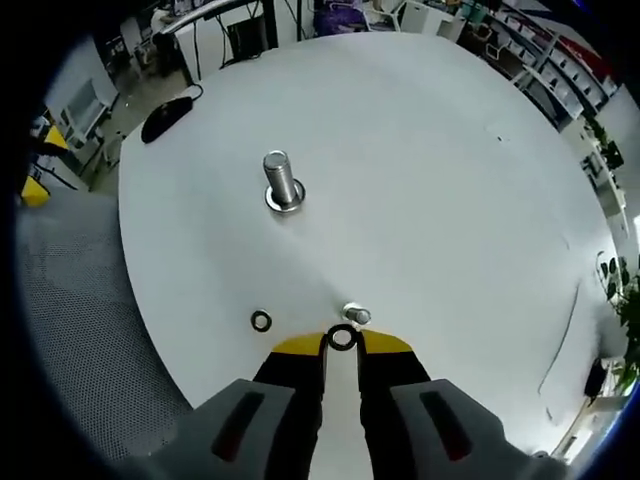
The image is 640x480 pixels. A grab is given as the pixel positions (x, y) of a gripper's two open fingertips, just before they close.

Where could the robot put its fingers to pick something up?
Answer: [[252, 183], [313, 180]]

